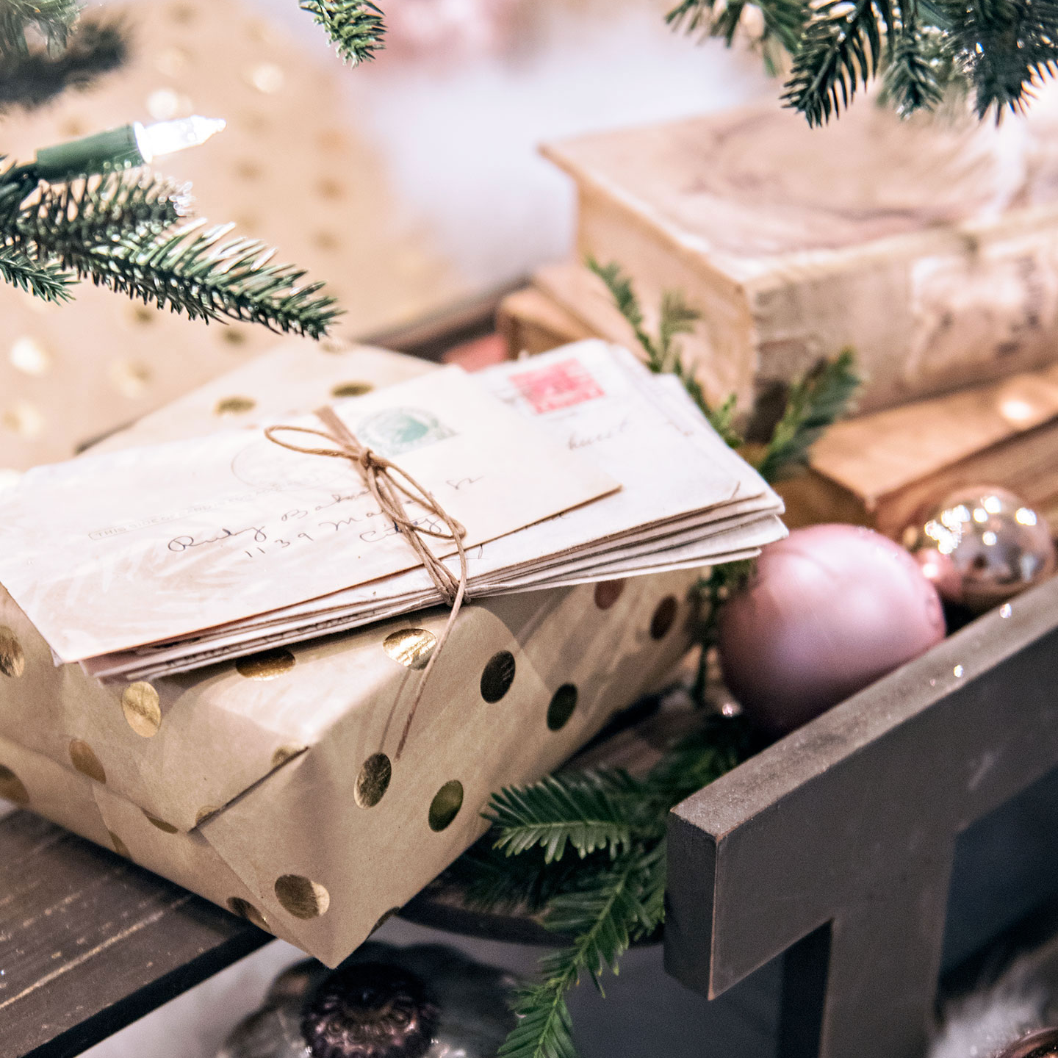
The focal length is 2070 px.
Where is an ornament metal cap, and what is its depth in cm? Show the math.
Pixel: (370, 1018)
Endpoints: (303, 1031), (436, 1008)
Size in the image = √((436 − 303)² + (1031 − 1008)²) = 135 px
Physical size ≈ 3.5 cm
Distance from the camera = focal length × physical size / size in the image = 2070 × 3.5 / 135 = 53.7 cm
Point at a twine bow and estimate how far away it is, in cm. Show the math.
Pixel: (398, 517)
Endpoints: (325, 405), (450, 630)
Size in the image = √((450 − 325)² + (630 − 405)²) = 257 px
Physical size ≈ 6.2 cm
Distance from the camera = focal length × physical size / size in the image = 2070 × 6.2 / 257 = 49.9 cm
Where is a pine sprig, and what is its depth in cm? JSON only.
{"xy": [594, 890], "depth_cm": 51.0}
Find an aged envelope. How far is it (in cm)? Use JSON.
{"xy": [258, 516], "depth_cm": 49.3}
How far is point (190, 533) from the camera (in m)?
0.487
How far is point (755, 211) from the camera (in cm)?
61.7
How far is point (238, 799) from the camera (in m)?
0.468
